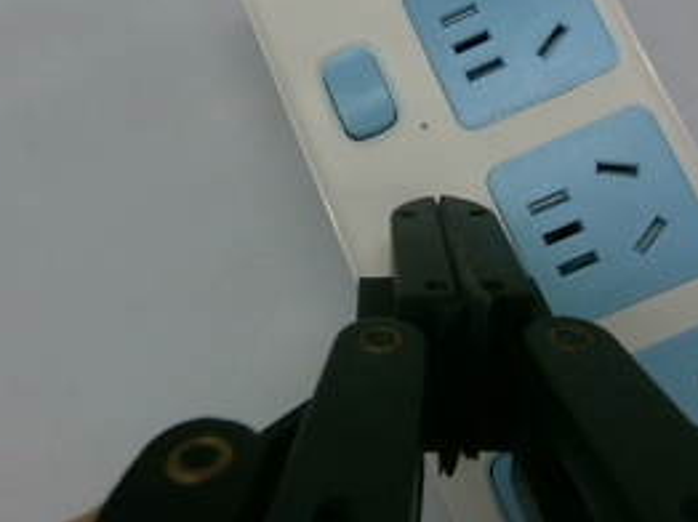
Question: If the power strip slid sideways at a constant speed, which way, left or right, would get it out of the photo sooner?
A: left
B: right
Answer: B

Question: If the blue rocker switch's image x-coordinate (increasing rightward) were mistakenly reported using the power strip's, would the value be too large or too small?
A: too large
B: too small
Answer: A

